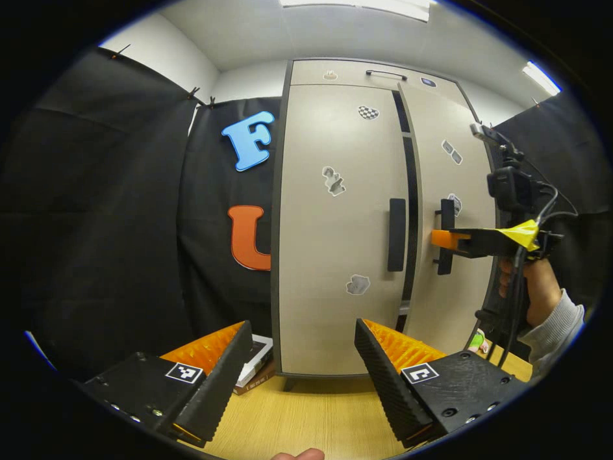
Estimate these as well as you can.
i need the depth for pixel [236, 260]
Measure in cm. A rough figure will do. Just the number.
=> 78
i need the depth for pixel [179, 273]
Measure in cm. A rough figure will do. Just the number.
=> 74
i need the depth for pixel [178, 251]
Measure in cm. A rough figure will do. Just the number.
=> 75
i need the depth for pixel [303, 303]
Measure in cm. A rough figure will do. Just the number.
=> 37
